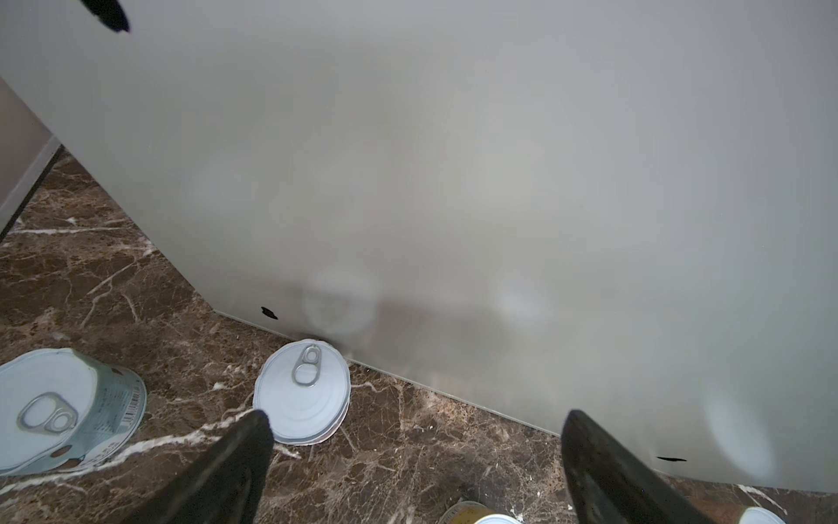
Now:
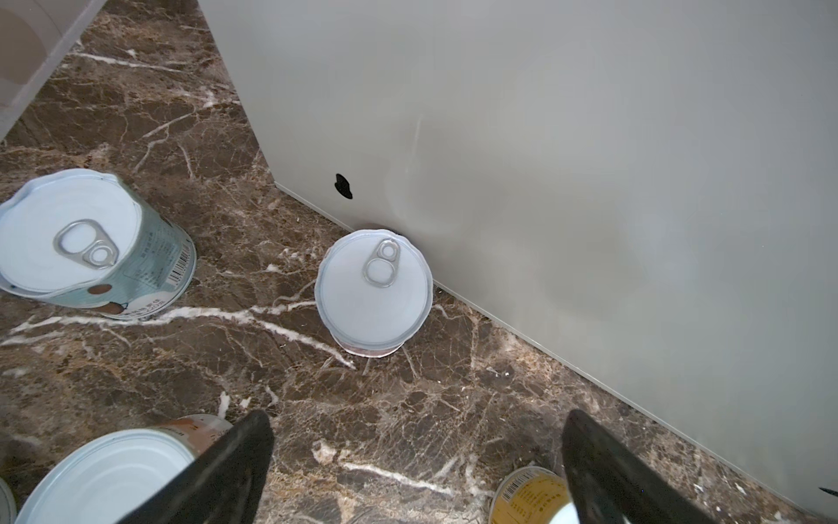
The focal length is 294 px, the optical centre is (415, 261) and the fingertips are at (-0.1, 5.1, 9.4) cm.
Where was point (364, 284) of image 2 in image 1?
[294, 387]
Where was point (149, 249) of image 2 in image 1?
[105, 403]
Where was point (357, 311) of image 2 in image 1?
[290, 412]
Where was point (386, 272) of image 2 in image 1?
[311, 373]
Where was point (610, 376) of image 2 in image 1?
[513, 407]
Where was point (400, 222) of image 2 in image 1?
[320, 330]
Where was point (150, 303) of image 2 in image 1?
[105, 448]
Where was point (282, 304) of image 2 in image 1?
[230, 416]
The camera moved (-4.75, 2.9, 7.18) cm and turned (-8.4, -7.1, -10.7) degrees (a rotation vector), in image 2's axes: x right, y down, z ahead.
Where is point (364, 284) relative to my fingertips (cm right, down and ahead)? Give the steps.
Match in image 1: (294, 387)
Lens distortion: small
Corrected for the turn = (294, 387) rotated by (8.4, 7.1, 10.7) degrees = (323, 316)
Parallax in x = 323 - 364 = -41 px
Pixels from centre = 323 - 415 = -92 px
Depth = (focal length * move right - pixels from centre * move ahead) / parallax = (294 * (-4.75) - (-92) * 7.18) / (-41) = (-1396.5 - (-660.56)) / (-41) = -735.94 / (-41) = 17.9 cm
Right of the camera = (x - centre x) * depth / focal length = (364 - 415) * 17.9 / 294 = -3.1 cm
Down from the camera = (y - centre y) * depth / focal length = (284 - 261) * 17.9 / 294 = 1.4 cm
From the fingertips = (right, down, depth) - fingertips = (-3.1, 1.4, 17.9) - (-0.1, 5.1, 9.4) = (-3.0, -3.7, 8.5) cm
Between the fingers? no
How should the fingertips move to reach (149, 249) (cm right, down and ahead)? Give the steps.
Match in image 1: (105, 403)
Lens distortion: small, but non-square pixels can throw off triangulation
Depth: about 18.1 cm
Right of the camera = (x - centre x) * depth / focal length = (149 - 415) * 18.1 / 294 = -16.4 cm
Down from the camera = (y - centre y) * depth / focal length = (249 - 261) * 18.1 / 294 = -0.7 cm
From the fingertips = (right, down, depth) - fingertips = (-16.4, -0.7, 18.1) - (-0.1, 5.1, 9.4) = (-16.3, -5.8, 8.7) cm
Between the fingers? no
